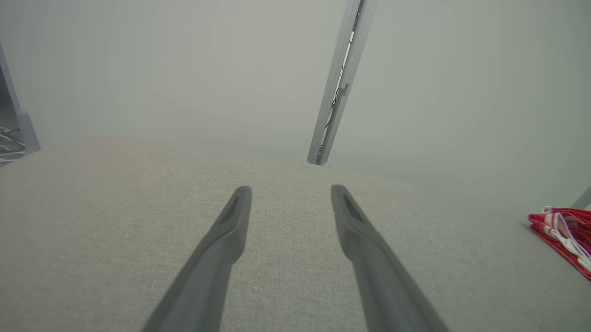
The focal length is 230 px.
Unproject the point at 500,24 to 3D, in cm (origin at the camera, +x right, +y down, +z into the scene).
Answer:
(51.7, -34.2, 53.5)

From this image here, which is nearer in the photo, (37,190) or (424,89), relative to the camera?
(37,190)

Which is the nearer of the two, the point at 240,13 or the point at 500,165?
the point at 240,13

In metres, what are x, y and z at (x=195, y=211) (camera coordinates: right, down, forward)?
(-0.110, 0.057, 0.257)

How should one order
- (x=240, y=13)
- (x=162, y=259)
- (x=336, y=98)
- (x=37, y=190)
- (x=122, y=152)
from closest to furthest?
(x=162, y=259) → (x=37, y=190) → (x=122, y=152) → (x=240, y=13) → (x=336, y=98)

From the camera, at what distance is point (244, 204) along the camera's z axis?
9.6 centimetres

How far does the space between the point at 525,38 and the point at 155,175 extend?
0.88 metres

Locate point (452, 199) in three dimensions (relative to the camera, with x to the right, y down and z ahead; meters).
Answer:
(0.299, 0.072, 0.419)

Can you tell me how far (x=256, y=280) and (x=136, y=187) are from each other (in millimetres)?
193

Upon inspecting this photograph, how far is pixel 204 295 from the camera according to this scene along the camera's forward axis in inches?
2.51

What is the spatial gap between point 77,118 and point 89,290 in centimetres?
72.6

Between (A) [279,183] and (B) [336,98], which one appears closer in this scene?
(A) [279,183]

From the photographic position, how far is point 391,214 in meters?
0.32

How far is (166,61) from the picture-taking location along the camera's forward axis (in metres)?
0.58

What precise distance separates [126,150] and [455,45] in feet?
2.49

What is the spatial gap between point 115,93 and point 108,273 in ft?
2.05

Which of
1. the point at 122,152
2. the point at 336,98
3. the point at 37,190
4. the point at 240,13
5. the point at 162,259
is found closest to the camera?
the point at 162,259

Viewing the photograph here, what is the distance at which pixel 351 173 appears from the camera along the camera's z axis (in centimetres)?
43.0

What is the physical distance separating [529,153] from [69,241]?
3.524 ft

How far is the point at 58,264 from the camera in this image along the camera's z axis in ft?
0.58

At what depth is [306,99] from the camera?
0.63 meters

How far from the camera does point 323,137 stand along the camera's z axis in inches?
27.73

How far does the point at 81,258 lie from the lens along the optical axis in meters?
0.18
